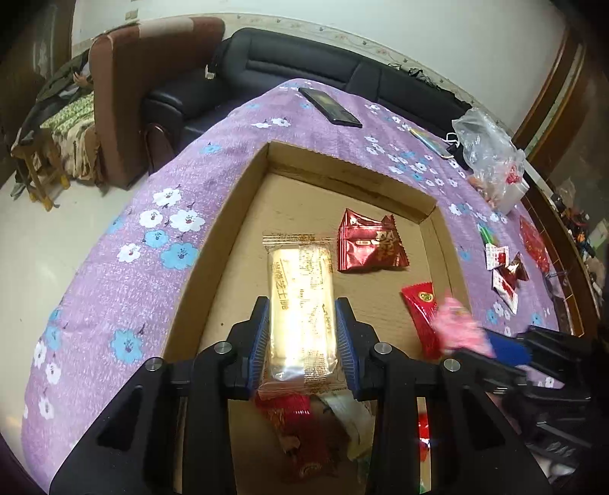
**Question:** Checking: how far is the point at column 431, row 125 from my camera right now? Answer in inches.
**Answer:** 47.0 inches

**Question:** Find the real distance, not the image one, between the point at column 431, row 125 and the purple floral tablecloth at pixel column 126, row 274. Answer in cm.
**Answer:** 165.3 centimeters

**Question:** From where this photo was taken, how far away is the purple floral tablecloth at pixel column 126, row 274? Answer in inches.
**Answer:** 5.0 inches

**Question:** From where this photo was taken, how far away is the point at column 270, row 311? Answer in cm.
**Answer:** 11.4 centimeters

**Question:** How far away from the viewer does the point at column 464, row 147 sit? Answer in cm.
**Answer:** 43.6 centimeters

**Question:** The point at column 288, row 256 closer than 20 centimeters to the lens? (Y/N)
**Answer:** Y

